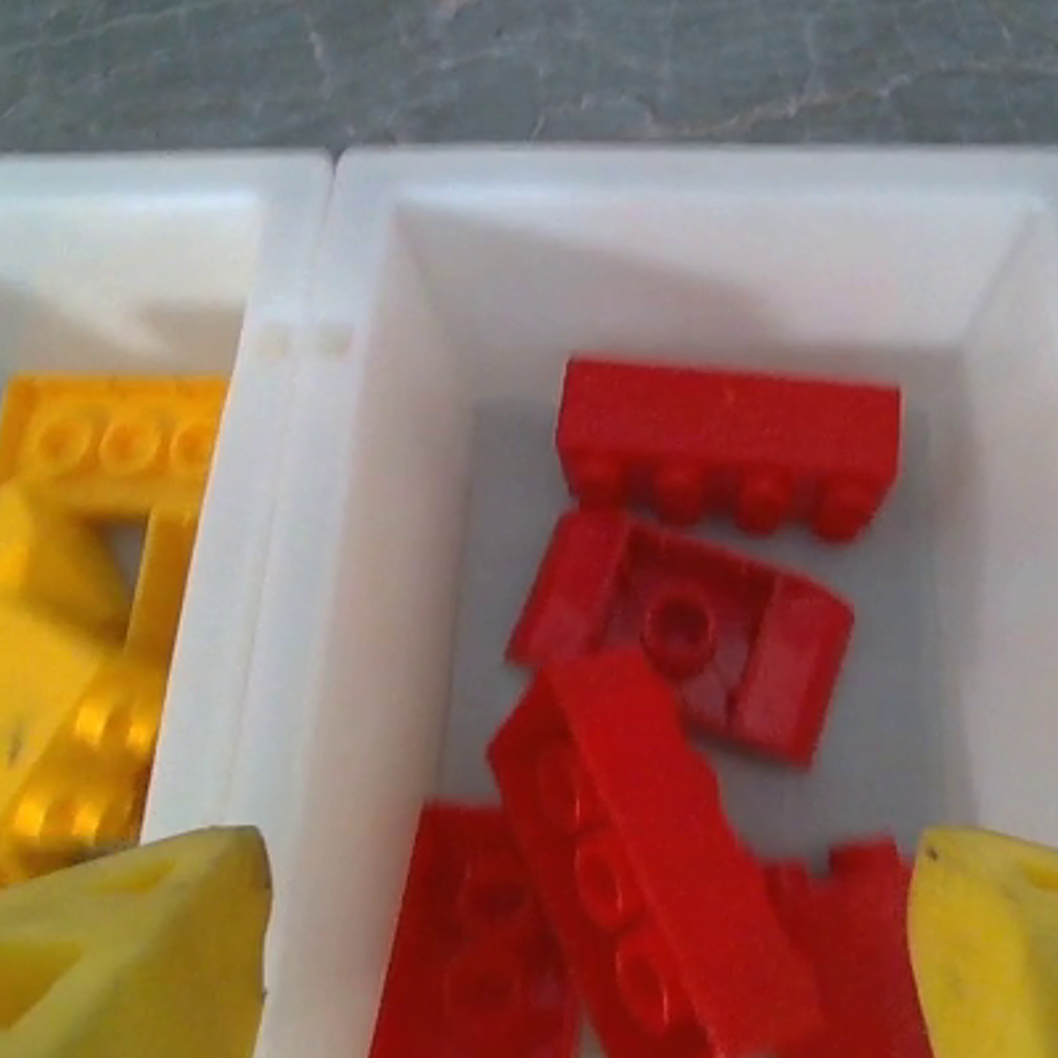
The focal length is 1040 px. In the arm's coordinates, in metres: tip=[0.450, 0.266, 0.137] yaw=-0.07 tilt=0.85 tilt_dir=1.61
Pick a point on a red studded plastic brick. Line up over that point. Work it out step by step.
Red studded plastic brick: at (689, 972)
Spot straight below the gripper: (644, 889)
Offset right in the image ≈ 0.007 m
Offset up in the image ≈ -0.012 m
Image right, in the arm's axes = (cos(yaw), sin(yaw)) = (cos(-0.07), sin(-0.07)) = (0.998, -0.070)
Image up, in the arm's axes = (-sin(yaw), cos(yaw)) = (0.070, 0.998)
Move = offset right * image right + offset up * image up = 0.007 * (0.998, -0.070) + (-0.012) * (0.070, 0.998) = (0.006, -0.012) m
New position = tip + move = (0.450, 0.266) + (0.006, -0.012) = (0.456, 0.254) m
Distance to move = sqrt(0.006^2 + (-0.012)^2) = 0.013 m
Lined up before moving (within 0.02 m)? 0.013 < 0.02, so yes
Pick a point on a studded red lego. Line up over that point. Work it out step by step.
Studded red lego: at (477, 1027)
Spot straight below the gripper: (644, 889)
Offset right in the image ≈ -0.029 m
Offset up in the image ≈ -0.021 m
Image right, in the arm's axes = (cos(yaw), sin(yaw)) = (cos(-0.07), sin(-0.07)) = (0.998, -0.070)
Image up, in the arm's axes = (-sin(yaw), cos(yaw)) = (0.070, 0.998)
Move = offset right * image right + offset up * image up = -0.029 * (0.998, -0.070) + (-0.021) * (0.070, 0.998) = (-0.030, -0.019) m
New position = tip + move = (0.450, 0.266) + (-0.030, -0.019) = (0.420, 0.247) m
Distance to move = sqrt((-0.030)^2 + (-0.019)^2) = 0.036 m
Lined up before moving (within 0.02 m)? 0.036 >= 0.02, so no
